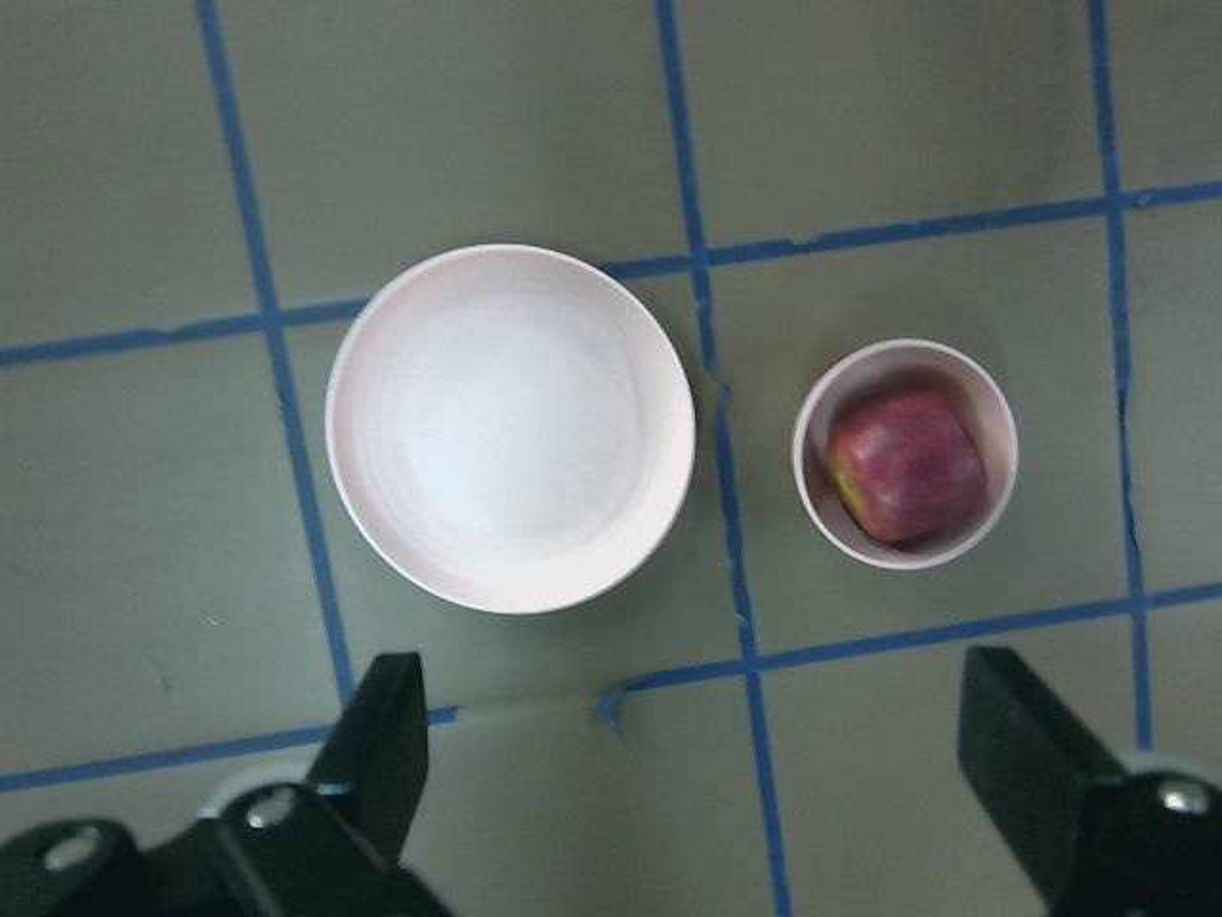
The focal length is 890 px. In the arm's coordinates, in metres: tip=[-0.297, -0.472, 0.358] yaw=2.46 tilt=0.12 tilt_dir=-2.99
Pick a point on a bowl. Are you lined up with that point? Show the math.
Bowl: pixel (821, 499)
Where the gripper would land: (610, 453)
Error right in the image ≈ 0.113 m
Error up in the image ≈ -0.024 m
Image right, in the arm's axes = (cos(yaw), sin(yaw)) = (cos(2.46), sin(2.46)) = (-0.777, 0.630)
Image up, in the arm's axes = (-sin(yaw), cos(yaw)) = (-0.630, -0.777)
Move = error right · image right + error up · image up = 0.113 · (-0.777, 0.630) + (-0.024) · (-0.630, -0.777) = (-0.073, 0.090) m
Goal = tip + move = (-0.297, -0.472) + (-0.073, 0.090) = (-0.370, -0.382) m
Length of the move = √((-0.073)² + 0.090²) = 0.116 m
Lined up (within 0.02 m)? 0.116 ≥ 0.02, so no
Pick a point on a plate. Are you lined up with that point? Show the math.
Plate: pixel (506, 428)
Where the gripper would land: (610, 453)
Error right in the image ≈ -0.057 m
Error up in the image ≈ 0.015 m
Image right, in the arm's axes = (cos(yaw), sin(yaw)) = (cos(2.46), sin(2.46)) = (-0.777, 0.630)
Image up, in the arm's axes = (-sin(yaw), cos(yaw)) = (-0.630, -0.777)
Move = error right · image right + error up · image up = -0.057 · (-0.777, 0.630) + 0.015 · (-0.630, -0.777) = (0.035, -0.048) m
Goal = tip + move = (-0.297, -0.472) + (0.035, -0.048) = (-0.262, -0.520) m
Length of the move = √(0.035² + (-0.048)²) = 0.059 m
Lined up (within 0.02 m)? 0.059 ≥ 0.02, so no
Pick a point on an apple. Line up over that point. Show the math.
Apple: pixel (909, 465)
Where the gripper would land: (610, 453)
Error right in the image ≈ 0.148 m
Error up in the image ≈ -0.002 m
Image right, in the arm's axes = (cos(yaw), sin(yaw)) = (cos(2.46), sin(2.46)) = (-0.777, 0.630)
Image up, in the arm's axes = (-sin(yaw), cos(yaw)) = (-0.630, -0.777)
Move = error right · image right + error up · image up = 0.148 · (-0.777, 0.630) + (-0.002) · (-0.630, -0.777) = (-0.114, 0.095) m
Goal = tip + move = (-0.297, -0.472) + (-0.114, 0.095) = (-0.411, -0.377) m
Length of the move = √((-0.114)² + 0.095²) = 0.148 m
Lined up before moving (within 0.02 m)? 0.148 ≥ 0.02, so no
